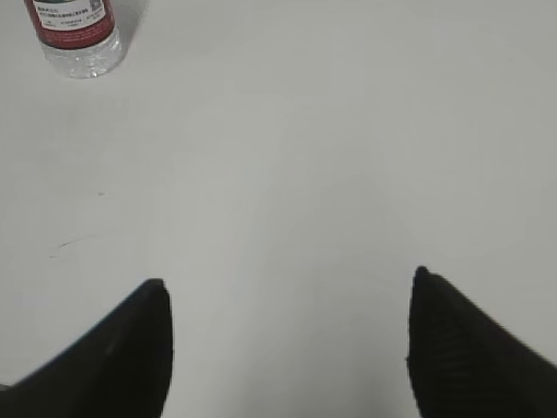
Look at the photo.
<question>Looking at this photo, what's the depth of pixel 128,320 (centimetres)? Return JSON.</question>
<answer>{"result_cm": 9.7}</answer>
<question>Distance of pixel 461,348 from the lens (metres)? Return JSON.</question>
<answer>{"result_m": 0.094}</answer>
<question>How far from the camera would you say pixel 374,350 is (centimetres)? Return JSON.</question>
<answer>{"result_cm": 33.4}</answer>
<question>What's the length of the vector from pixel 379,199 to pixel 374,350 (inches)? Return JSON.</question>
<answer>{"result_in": 4.6}</answer>
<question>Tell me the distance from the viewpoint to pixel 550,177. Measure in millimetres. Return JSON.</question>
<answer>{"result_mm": 420}</answer>
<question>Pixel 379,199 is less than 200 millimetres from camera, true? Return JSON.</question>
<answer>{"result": false}</answer>
